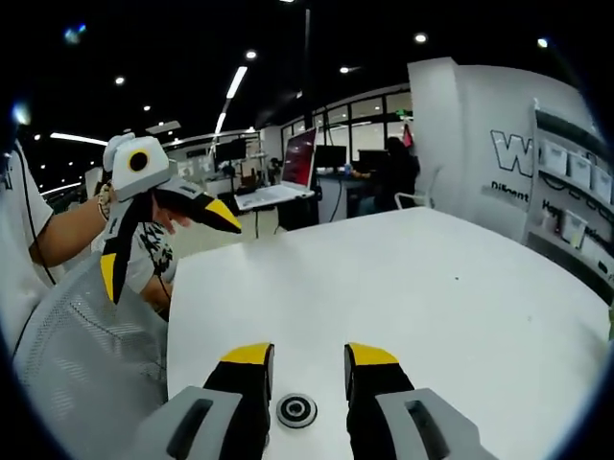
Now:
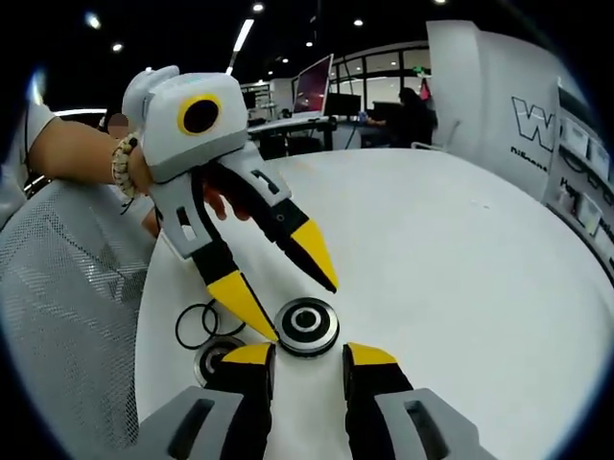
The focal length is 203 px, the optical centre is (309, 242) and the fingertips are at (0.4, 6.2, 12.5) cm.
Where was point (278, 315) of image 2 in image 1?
[278, 404]
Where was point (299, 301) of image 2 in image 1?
[290, 396]
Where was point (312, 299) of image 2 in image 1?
[299, 395]
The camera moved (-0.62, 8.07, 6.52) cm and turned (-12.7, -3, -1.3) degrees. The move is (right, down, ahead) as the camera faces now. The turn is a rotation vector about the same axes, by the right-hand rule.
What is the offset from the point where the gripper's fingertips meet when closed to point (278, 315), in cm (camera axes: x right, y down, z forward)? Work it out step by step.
Same point in image 1: (278, 404)
Lens distortion: too large to triangulate
Depth: about 13.1 cm
Right of the camera: about -2.1 cm
Down from the camera: about 5.0 cm
Offset = (right, down, depth) - fingertips = (-2.1, 5.0, 13.1) - (0.4, 6.2, 12.5) = (-2.5, -1.2, 0.6) cm
Between the fingers? maybe
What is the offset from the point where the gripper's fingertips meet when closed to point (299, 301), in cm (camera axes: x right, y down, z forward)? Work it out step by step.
Same point in image 1: (290, 396)
Lens distortion: too large to triangulate
Depth: about 13.8 cm
Right of the camera = (x - centre x) * depth / focal length = (299 - 309) * 13.8 / 203 = -0.7 cm
Down from the camera = (y - centre y) * depth / focal length = (301 - 242) * 13.8 / 203 = 4.0 cm
Offset = (right, down, depth) - fingertips = (-0.7, 4.0, 13.8) - (0.4, 6.2, 12.5) = (-1.1, -2.2, 1.3) cm
Between the fingers? no
